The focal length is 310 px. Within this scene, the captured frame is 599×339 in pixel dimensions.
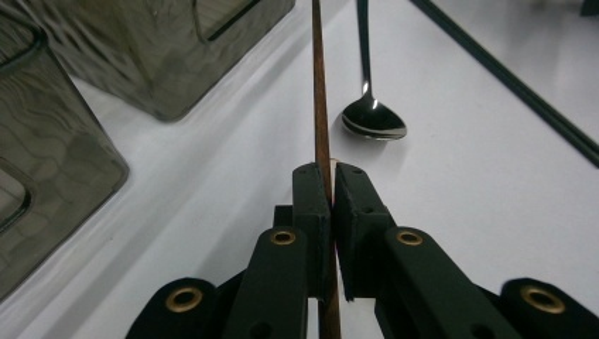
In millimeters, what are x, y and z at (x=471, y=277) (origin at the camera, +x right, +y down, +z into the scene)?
(81, 51, 143)

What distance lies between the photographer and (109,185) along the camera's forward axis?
142 mm

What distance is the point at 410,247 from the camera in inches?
2.64

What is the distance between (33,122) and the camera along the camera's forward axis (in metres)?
0.10

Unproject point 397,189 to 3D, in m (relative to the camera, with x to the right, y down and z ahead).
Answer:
(0.053, 0.012, 0.164)

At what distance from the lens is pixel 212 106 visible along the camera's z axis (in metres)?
0.18

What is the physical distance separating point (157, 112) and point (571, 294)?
0.23m

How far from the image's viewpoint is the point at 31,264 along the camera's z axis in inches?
4.85

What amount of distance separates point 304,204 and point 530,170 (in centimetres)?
16.8

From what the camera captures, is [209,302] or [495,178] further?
[495,178]

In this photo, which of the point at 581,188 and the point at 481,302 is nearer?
the point at 481,302

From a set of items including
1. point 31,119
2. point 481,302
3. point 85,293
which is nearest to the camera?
point 481,302

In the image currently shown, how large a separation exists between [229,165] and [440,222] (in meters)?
0.11

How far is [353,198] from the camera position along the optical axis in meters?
0.08

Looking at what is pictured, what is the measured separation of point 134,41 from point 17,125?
5.5cm

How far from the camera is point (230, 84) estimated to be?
192 millimetres

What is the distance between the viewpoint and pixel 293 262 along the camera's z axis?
0.06 metres

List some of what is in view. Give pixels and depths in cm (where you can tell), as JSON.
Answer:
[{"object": "spoon", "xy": [375, 120], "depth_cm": 17.3}, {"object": "white counter", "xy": [479, 184], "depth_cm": 17.1}, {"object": "brown chopstick", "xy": [319, 91]}]
